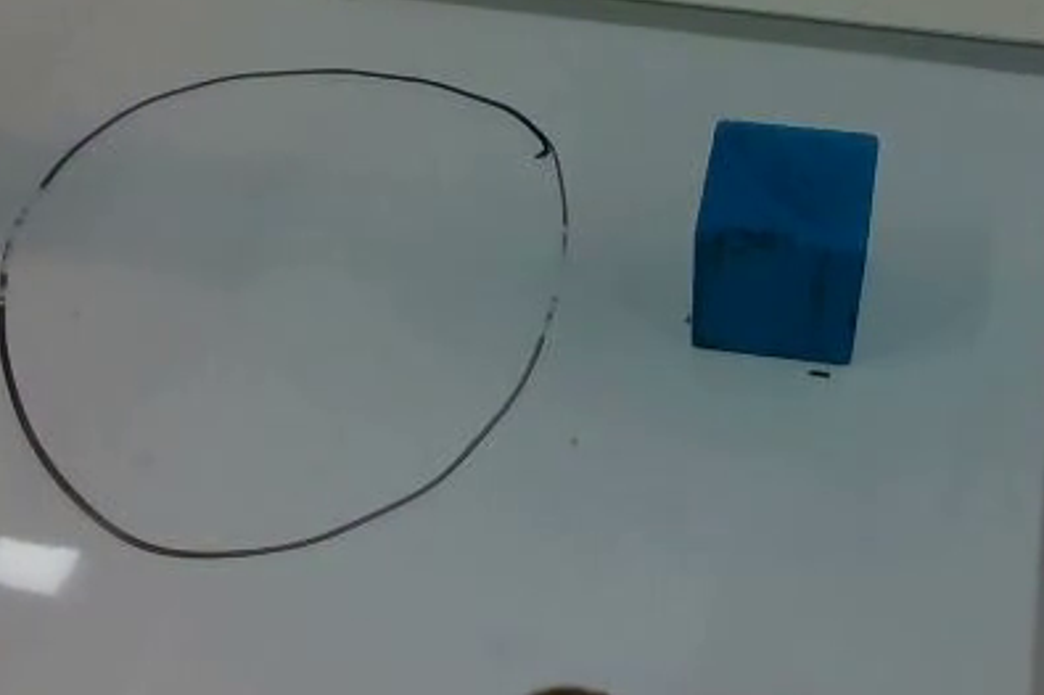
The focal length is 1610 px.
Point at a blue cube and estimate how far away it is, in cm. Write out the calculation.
Pixel: (786, 241)
Edges: (766, 356), (796, 128)
Size in pixels = sqrt((796 - 766)^2 + (356 - 128)^2) = 230 px
Real size: about 6.8 cm
Depth = focal length * real size / size in pixels = 1610 * 6.8 / 230 = 47.6 cm
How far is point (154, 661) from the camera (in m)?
0.42
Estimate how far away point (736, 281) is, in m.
0.46
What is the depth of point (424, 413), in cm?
47.2
